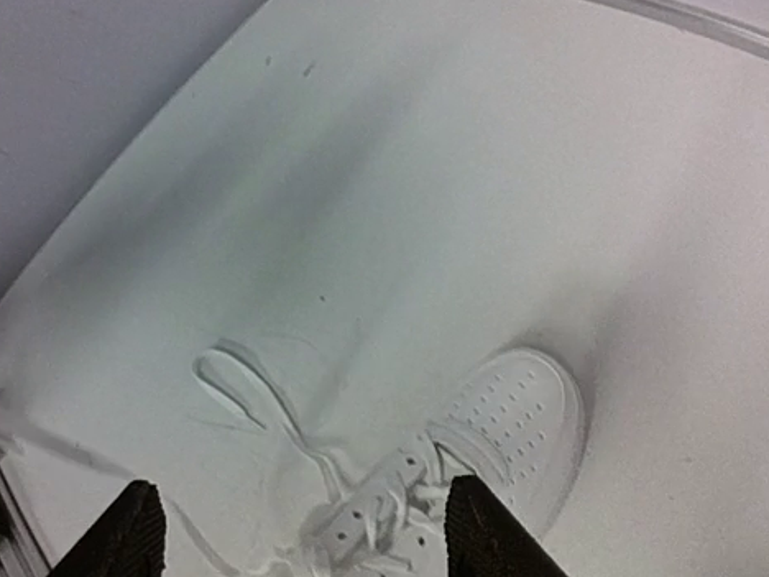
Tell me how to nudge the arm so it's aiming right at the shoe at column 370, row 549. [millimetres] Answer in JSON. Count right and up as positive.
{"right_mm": 28, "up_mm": -151}
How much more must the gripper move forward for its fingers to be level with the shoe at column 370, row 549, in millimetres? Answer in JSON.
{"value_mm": 76}
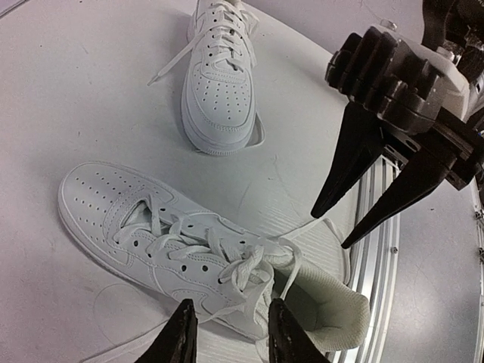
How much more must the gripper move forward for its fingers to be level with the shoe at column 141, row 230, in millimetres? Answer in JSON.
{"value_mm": 73}
